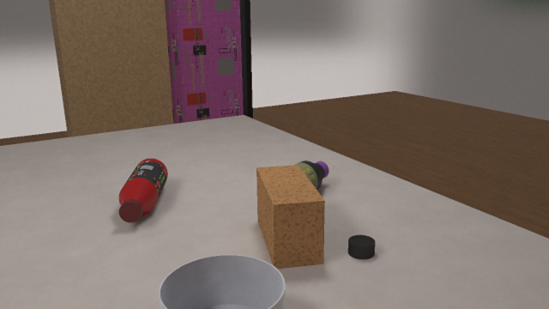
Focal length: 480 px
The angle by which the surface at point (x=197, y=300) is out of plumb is 5 degrees.
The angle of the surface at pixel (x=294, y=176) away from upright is 90 degrees.
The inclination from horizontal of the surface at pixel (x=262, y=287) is 86 degrees.
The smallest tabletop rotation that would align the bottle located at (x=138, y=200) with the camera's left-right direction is 86 degrees.
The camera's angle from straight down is 73 degrees.
